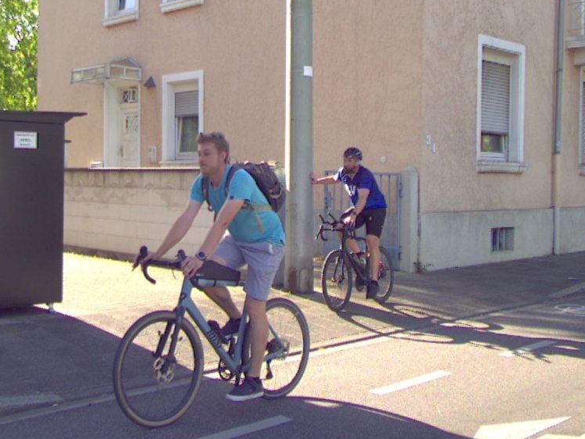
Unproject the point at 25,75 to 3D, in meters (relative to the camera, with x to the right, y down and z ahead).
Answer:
(-10.42, -5.40, 28.93)

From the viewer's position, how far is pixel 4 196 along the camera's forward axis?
7.09m

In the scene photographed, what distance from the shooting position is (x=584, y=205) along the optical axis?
17.1 metres

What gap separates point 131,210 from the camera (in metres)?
12.0

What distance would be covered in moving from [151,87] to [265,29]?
3.47m

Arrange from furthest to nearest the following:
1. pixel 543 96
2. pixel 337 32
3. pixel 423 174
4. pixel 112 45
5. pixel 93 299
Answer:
pixel 112 45, pixel 543 96, pixel 337 32, pixel 423 174, pixel 93 299

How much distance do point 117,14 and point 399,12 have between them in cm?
757

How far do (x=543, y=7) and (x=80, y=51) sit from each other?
10439 millimetres

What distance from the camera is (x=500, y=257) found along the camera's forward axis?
14395mm

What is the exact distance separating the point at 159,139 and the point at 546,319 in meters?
9.78

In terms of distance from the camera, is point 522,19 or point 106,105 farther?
point 106,105

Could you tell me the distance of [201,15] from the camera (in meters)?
15.7

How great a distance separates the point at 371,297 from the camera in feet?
32.2

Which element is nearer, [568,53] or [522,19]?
[522,19]

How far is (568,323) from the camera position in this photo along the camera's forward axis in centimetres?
909

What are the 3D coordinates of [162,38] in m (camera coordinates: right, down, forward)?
(-2.86, -3.79, 16.56)

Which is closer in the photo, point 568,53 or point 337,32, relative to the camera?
point 337,32

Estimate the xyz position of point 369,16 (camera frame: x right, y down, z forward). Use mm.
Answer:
(1234, -3249, 13120)

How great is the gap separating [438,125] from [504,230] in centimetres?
315

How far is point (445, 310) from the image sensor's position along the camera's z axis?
9.57 metres

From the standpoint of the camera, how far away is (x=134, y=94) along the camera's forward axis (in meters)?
17.9

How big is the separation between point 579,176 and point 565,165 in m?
0.93

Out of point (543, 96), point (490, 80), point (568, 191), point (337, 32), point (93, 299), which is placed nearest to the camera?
point (93, 299)
